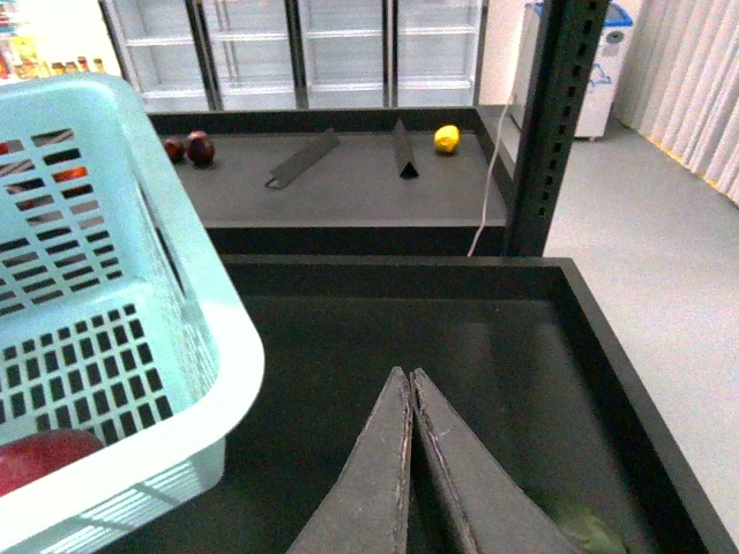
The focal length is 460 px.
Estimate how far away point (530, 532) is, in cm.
5.9
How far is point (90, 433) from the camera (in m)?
0.31
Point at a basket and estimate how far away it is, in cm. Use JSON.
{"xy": [129, 341], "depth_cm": 38.8}
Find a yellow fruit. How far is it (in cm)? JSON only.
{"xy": [447, 135], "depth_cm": 122.9}
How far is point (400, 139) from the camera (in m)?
1.27
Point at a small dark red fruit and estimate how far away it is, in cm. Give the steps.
Pixel: (201, 149)
Opposite edges: (200, 130), (200, 166)
Size in the image = 166 - 130 = 36 px
Physical size ≈ 9.5 cm
Distance from the camera = focal length · physical size / size in the image = 460 · 9.5 / 36 = 121.4 cm
